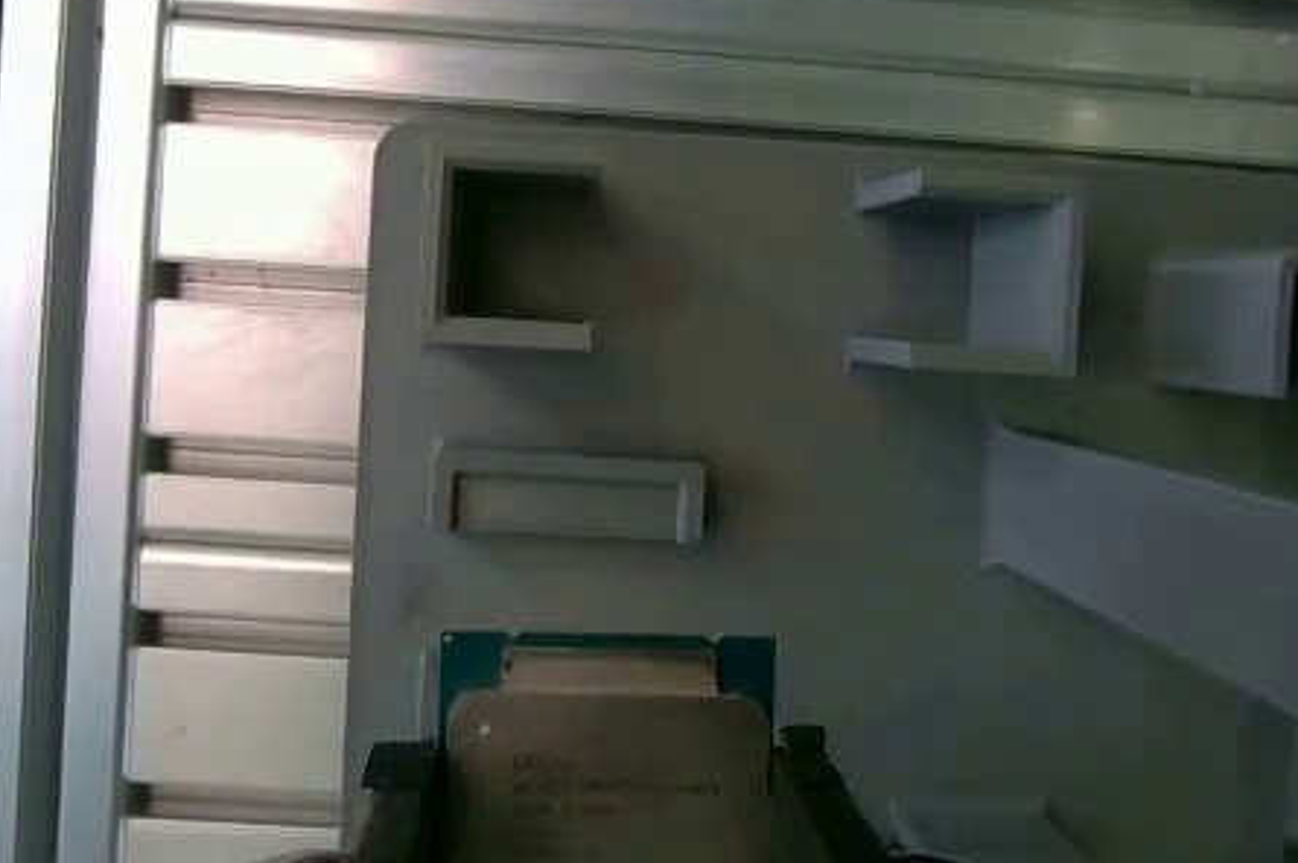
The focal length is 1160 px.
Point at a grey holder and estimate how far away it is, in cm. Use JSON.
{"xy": [987, 246], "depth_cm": 25.5}
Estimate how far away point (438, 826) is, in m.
0.147
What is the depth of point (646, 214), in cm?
25.9
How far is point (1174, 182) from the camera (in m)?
0.263
